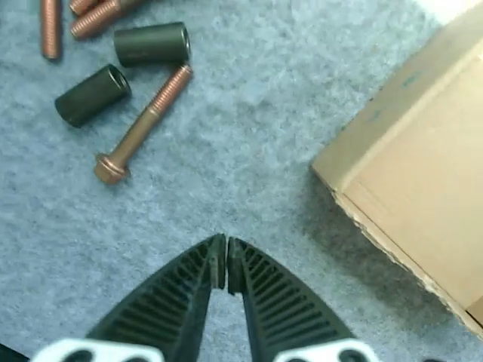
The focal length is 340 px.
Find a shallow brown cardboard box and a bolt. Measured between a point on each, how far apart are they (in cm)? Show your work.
Shallow brown cardboard box: at (403, 169), depth ~ 19.8 cm
Bolt: at (111, 167), depth ~ 18.2 cm
Offset across the image ~ 16.3 cm
Depth offset = 19.8 - 18.2 = 1.6 cm
Distance = sqrt(offset across the image**2 + depth offset**2) = sqrt(16.3**2 + 1.6**2) = 16.4 cm
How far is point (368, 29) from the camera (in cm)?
17.9
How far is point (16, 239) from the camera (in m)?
0.202
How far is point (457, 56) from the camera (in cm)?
13.9
